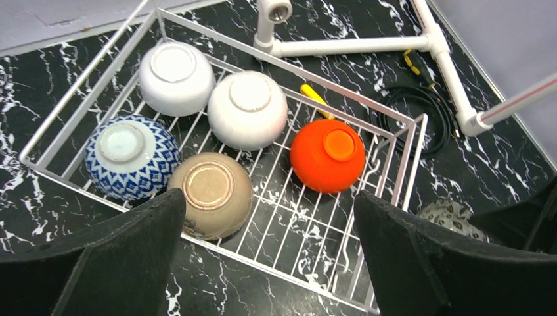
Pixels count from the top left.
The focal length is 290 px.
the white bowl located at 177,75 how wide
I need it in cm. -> Something like 10.1 cm.
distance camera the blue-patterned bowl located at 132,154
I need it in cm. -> I'd estimate 33.2 cm.
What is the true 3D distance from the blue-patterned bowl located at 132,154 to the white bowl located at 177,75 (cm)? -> Straight line: 12.1 cm.
